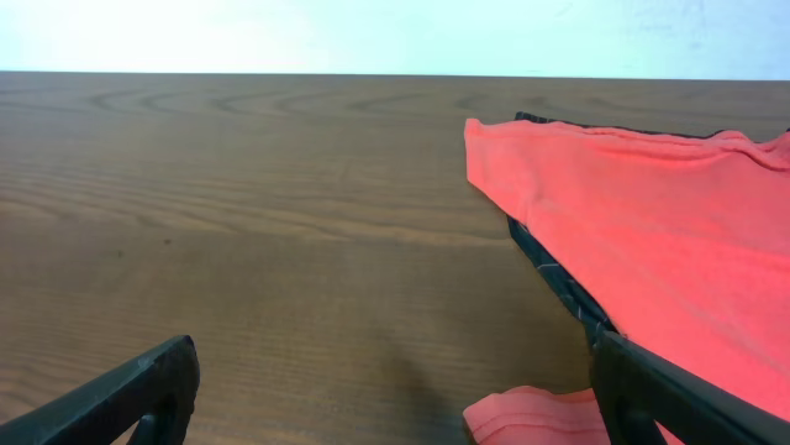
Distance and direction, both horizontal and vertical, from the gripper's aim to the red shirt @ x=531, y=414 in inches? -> right 2.9 inches and down 4.2 inches
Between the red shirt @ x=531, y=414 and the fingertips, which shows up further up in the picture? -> the fingertips
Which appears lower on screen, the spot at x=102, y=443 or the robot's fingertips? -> the spot at x=102, y=443
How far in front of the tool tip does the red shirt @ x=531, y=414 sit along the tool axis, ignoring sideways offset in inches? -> about 3.0 inches
